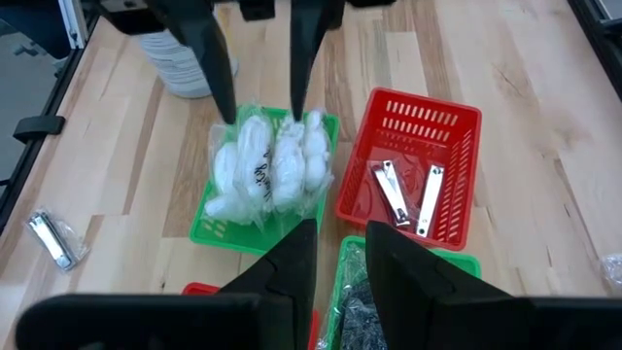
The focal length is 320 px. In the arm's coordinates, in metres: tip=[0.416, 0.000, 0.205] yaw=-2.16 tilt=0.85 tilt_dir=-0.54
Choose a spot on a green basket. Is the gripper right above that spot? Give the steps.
Green basket: pixel (210, 228)
Going straight down, the gripper lands at: (335, 294)
Offset right in the picture ≈ -0.117 m
Offset up in the picture ≈ 0.061 m
Picture right, in the arm's axes = (cos(yaw), sin(yaw)) = (cos(-2.16), sin(-2.16)) = (-0.556, -0.831)
Picture up, in the arm's axes = (-sin(yaw), cos(yaw)) = (0.831, -0.556)
Move = offset right × picture right + offset up × picture up = -0.117 × (-0.556, -0.831) + 0.061 × (0.831, -0.556) = (0.116, 0.063) m
Target = tip + move = (0.416, 0.000) + (0.116, 0.063) = (0.532, 0.063) m
Length of the move = √(0.116² + 0.063²) = 0.132 m
Lined up (within 0.02 m)? 0.132 ≥ 0.02, so no
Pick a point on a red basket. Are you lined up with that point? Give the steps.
Red basket: pixel (457, 126)
Going straight down, the gripper lands at: (335, 294)
Offset right in the picture ≈ 0.136 m
Offset up in the picture ≈ 0.173 m
Picture right, in the arm's axes = (cos(yaw), sin(yaw)) = (cos(-2.16), sin(-2.16)) = (-0.556, -0.831)
Picture up, in the arm's axes = (-sin(yaw), cos(yaw)) = (0.831, -0.556)
Move = offset right × picture right + offset up × picture up = 0.136 × (-0.556, -0.831) + 0.173 × (0.831, -0.556) = (0.068, -0.209) m
Target = tip + move = (0.416, 0.000) + (0.068, -0.209) = (0.484, -0.209) m
Length of the move = √(0.068² + (-0.209)²) = 0.220 m
Lined up (within 0.02 m)? 0.220 ≥ 0.02, so no
